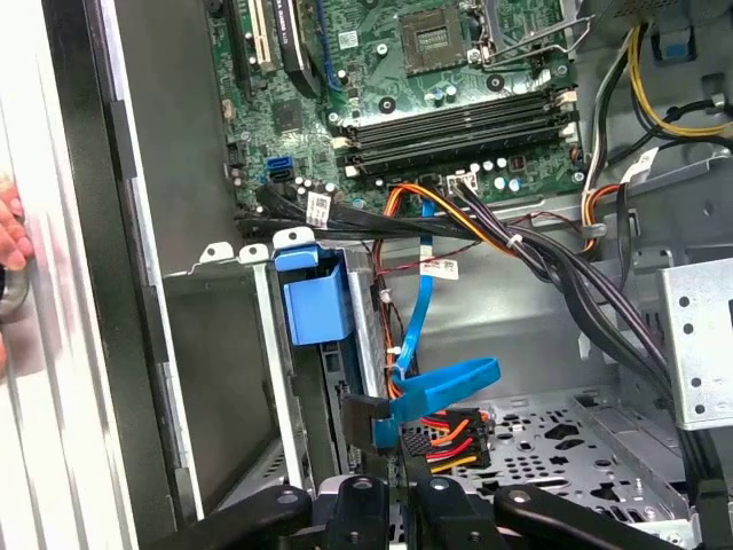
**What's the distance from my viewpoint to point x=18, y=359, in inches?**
Looks like 15.3 inches.

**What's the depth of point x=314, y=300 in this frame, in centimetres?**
The camera is 18.8 centimetres from point x=314, y=300.

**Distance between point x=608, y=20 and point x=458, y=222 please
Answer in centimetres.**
Around 15.5 centimetres, point to point.

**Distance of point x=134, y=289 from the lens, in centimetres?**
Estimated at 18.1 centimetres.

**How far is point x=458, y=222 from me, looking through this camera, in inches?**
It's 10.7 inches away.

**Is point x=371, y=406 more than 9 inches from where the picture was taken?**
nope

